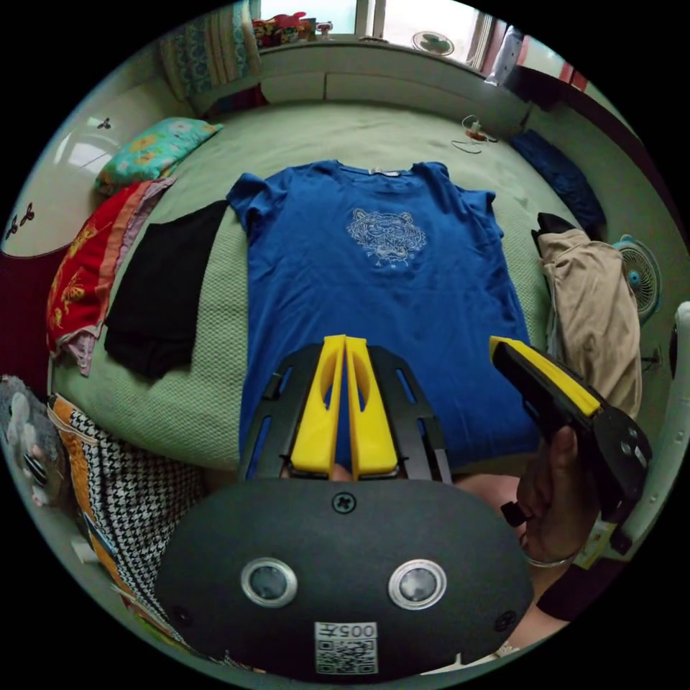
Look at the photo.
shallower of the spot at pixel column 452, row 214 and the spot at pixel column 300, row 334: The spot at pixel column 300, row 334
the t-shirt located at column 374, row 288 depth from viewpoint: 330 millimeters
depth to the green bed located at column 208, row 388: 295 millimeters
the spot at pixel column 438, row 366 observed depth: 304 millimeters
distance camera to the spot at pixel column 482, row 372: 300 millimeters
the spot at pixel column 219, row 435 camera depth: 283 millimeters
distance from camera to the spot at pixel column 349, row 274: 334 millimeters
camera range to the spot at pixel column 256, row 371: 300 millimeters
